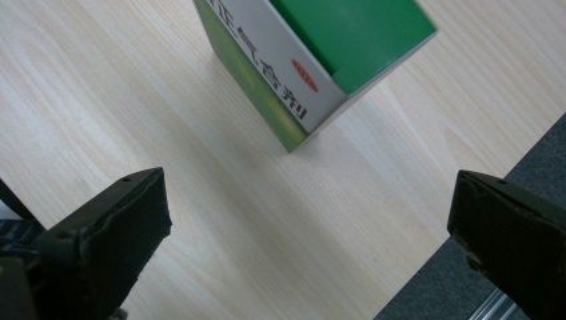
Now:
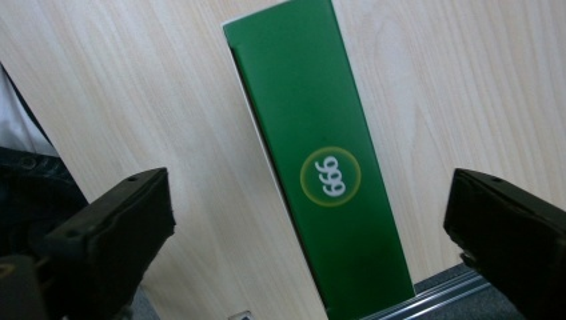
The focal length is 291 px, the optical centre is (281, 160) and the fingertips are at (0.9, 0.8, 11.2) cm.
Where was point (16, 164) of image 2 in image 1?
out of view
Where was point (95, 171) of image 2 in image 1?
[57, 197]
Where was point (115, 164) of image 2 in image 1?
[80, 183]
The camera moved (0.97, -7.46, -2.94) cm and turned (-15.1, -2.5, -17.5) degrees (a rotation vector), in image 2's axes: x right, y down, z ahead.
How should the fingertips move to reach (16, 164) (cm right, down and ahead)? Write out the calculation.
Same point in image 1: out of view, so can't triangulate
Estimated depth ≈ 24.5 cm
Right of the camera ≈ -22.6 cm
Down from the camera ≈ 0.4 cm
From the fingertips = (right, down, depth) − fingertips = (-22.6, 0.4, 24.5) − (0.9, 0.8, 11.2) = (-23.5, -0.4, 13.3) cm
Would closing now pinch that exact spot? no
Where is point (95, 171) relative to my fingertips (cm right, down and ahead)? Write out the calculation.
Same point in image 1: (57, 197)
Lens distortion: small
With the camera's turn undone = (57, 197) rotated by (15.1, 2.5, 17.5) degrees = (81, 54)
Parallax in y = 54 − 171 = -117 px
Pixels from centre = 54 − 160 = -106 px
Depth = (focal length × move down − pixels from centre × move ahead) / parallax = (291 × (-7.46) − (-106) × (-2.94)) / (-117) = (-2170.86 − 311.64) / (-117) = -2482.5 / (-117) = 21.2 cm
Right of the camera = (x − centre x) × depth / focal length = (95 − 281) × 21.2 / 291 = -13.6 cm
Down from the camera = (y − centre y) × depth / focal length = (171 − 160) × 21.2 / 291 = 0.8 cm
From the fingertips = (right, down, depth) − fingertips = (-13.6, 0.8, 21.2) − (0.9, 0.8, 11.2) = (-14.5, 0.0, 10.0) cm
Would closing now pinch that exact spot? no
